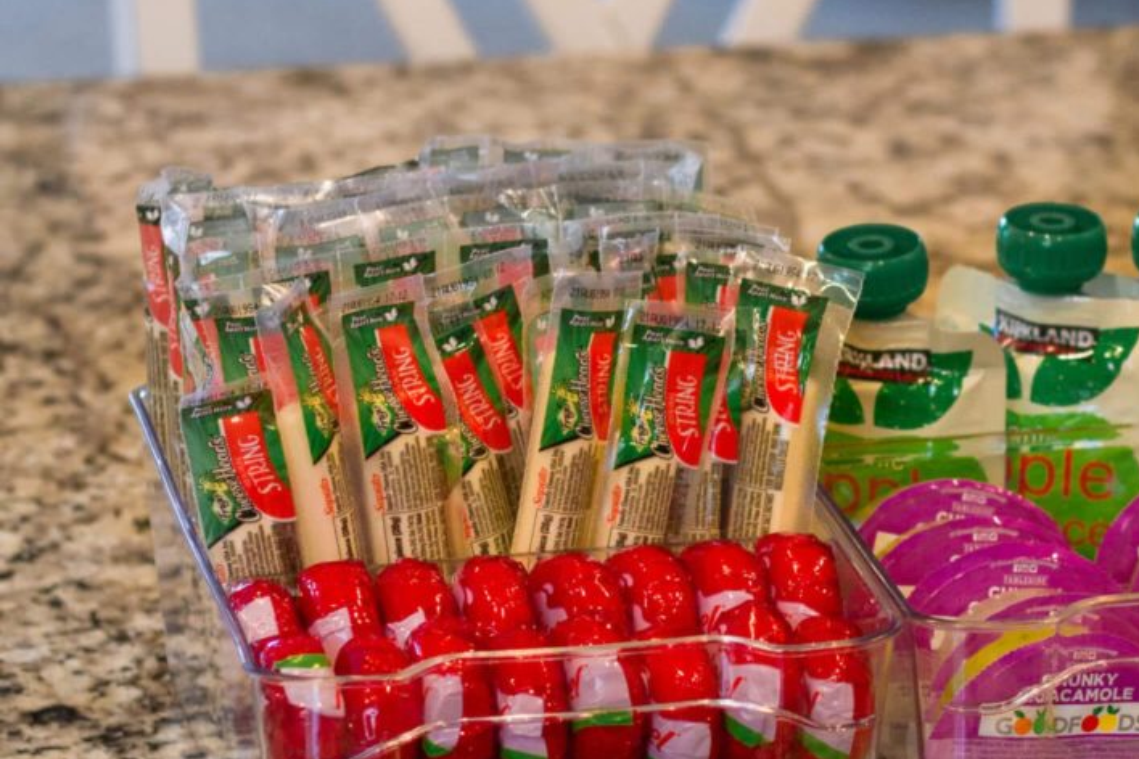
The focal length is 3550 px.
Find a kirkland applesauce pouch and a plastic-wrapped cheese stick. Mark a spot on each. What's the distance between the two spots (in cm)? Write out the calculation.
Kirkland applesauce pouch: pixel (1070, 367), depth ~ 106.1 cm
Plastic-wrapped cheese stick: pixel (485, 404), depth ~ 100.2 cm
Difference across the image ~ 17.0 cm
Depth difference = 106.1 - 100.2 = 5.9 cm
Straight-line distance = sqrt(difference across the image**2 + depth difference**2) = sqrt(17.0**2 + 5.9**2) = 18.0 cm
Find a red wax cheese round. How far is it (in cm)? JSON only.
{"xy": [380, 719], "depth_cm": 90.8}
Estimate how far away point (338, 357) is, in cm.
99.0
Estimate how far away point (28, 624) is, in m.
1.123
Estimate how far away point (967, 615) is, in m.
0.961
